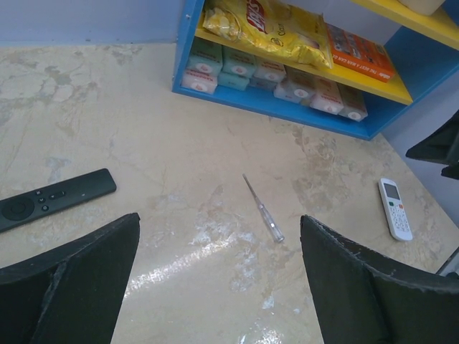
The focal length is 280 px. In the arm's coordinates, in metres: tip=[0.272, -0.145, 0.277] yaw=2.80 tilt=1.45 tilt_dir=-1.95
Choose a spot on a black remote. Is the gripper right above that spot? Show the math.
Black remote: pixel (19, 209)
Going straight down, the gripper lands at: (155, 303)
Error right in the picture ≈ -0.180 m
Error up in the picture ≈ 0.092 m
Picture right, in the arm's axes = (cos(yaw), sin(yaw)) = (cos(2.80), sin(2.80)) = (-0.942, 0.335)
Picture up, in the arm's axes = (-sin(yaw), cos(yaw)) = (-0.335, -0.942)
Move = error right × picture right + error up × picture up = -0.180 × (-0.942, 0.335) + 0.092 × (-0.335, -0.942) = (0.139, -0.147) m
New position = tip + move = (0.272, -0.145) + (0.139, -0.147) = (0.411, -0.292) m
Length of the move = √(0.139² + (-0.147)²) = 0.202 m
Lined up (within 0.02 m)? 0.202 ≥ 0.02, so no
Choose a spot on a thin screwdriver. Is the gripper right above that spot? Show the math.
Thin screwdriver: pixel (277, 236)
Going straight down, the gripper lands at: (155, 303)
Error right in the picture ≈ 0.186 m
Error up in the picture ≈ 0.116 m
Picture right, in the arm's axes = (cos(yaw), sin(yaw)) = (cos(2.80), sin(2.80)) = (-0.942, 0.335)
Picture up, in the arm's axes = (-sin(yaw), cos(yaw)) = (-0.335, -0.942)
Move = error right × picture right + error up × picture up = 0.186 × (-0.942, 0.335) + 0.116 × (-0.335, -0.942) = (-0.214, -0.047) m
New position = tip + move = (0.272, -0.145) + (-0.214, -0.047) = (0.058, -0.192) m
Length of the move = √((-0.214)² + (-0.047)²) = 0.219 m
Lined up (within 0.02 m)? 0.219 ≥ 0.02, so no
